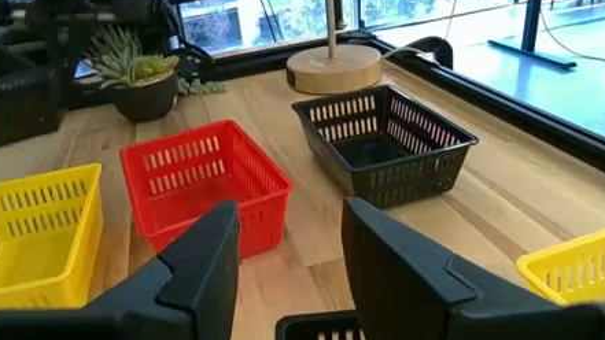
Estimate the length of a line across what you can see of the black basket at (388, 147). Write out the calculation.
True size ≈ 17.3 cm
Edges: (302, 103), (452, 186)
Size in pixels = √((452 − 302)² + (186 − 103)²) = 171 px
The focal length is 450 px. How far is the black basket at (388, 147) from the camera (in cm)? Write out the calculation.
Depth = focal length × true size / size in pixels = 450 × 17.3 / 171 = 45.5 cm
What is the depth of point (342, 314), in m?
0.22
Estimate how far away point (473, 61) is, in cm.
319.0
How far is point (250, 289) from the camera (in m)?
0.32
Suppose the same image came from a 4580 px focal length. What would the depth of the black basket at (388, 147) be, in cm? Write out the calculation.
Depth = focal length × true size / size in pixels = 4580 × 17.3 / 171 = 463.4 cm
